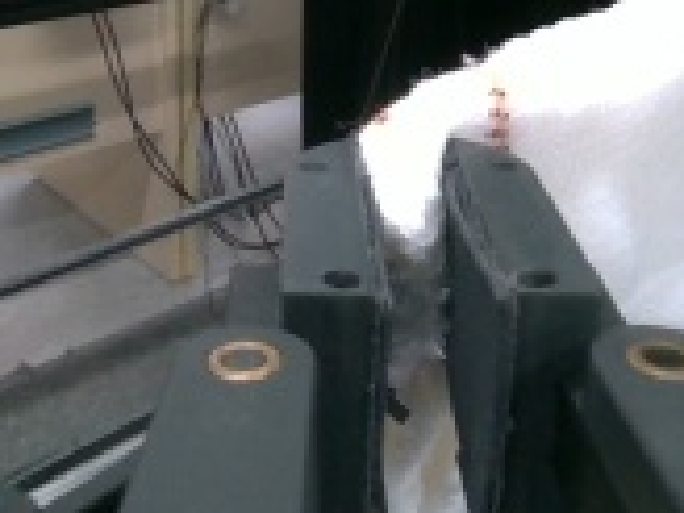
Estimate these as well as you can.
checking depth order, point (139, 139) or point (377, 22) nearer the camera? Answer in a sentence.
=> Point (377, 22) is nearer the lens.
Which one is more in the foreground, point (206, 77) or point (410, 339)? Answer in a sentence.
=> It looks like point (410, 339) is nearer.
How far back from the lens is the white cloth at (594, 168)? Tell me briefly.
=> Close to 13 cm.
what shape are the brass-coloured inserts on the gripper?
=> They're round rings, looking oval from this angle.
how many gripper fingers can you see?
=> two
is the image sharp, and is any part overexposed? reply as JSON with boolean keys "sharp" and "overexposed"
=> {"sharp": false, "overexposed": true}
Distance from camera to point (139, 47): does it exceed 100 cm?
=> Yes.
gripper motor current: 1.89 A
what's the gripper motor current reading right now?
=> 1.89 A
